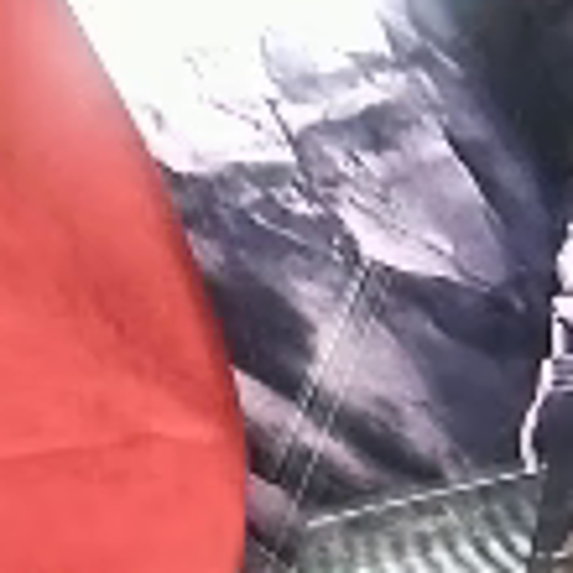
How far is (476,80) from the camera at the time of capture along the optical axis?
0.226m

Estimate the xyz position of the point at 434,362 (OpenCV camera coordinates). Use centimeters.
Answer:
(3.2, 1.7, 26.3)

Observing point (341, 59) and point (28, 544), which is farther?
point (28, 544)

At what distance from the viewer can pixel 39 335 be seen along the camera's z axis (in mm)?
284

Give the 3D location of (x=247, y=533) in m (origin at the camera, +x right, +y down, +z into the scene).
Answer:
(-0.010, 0.065, 0.309)

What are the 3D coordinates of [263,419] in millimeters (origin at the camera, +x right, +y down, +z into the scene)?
(-6, 32, 286)

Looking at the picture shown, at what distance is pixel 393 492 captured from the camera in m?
0.287

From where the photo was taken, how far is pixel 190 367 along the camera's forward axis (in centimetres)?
28.0

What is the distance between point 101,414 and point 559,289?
116mm

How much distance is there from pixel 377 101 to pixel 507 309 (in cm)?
5.2

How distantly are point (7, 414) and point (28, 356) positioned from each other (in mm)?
21

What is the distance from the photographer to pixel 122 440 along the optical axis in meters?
0.296

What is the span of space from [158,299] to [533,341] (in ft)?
0.274

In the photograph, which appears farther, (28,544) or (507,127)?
(28,544)

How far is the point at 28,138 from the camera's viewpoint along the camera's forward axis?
0.256 m

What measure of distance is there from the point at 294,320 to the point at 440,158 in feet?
0.171

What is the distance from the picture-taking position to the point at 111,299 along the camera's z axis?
27.4cm

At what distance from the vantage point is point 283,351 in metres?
0.273

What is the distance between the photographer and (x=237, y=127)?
24.5 cm

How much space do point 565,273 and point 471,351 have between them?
2.8 cm
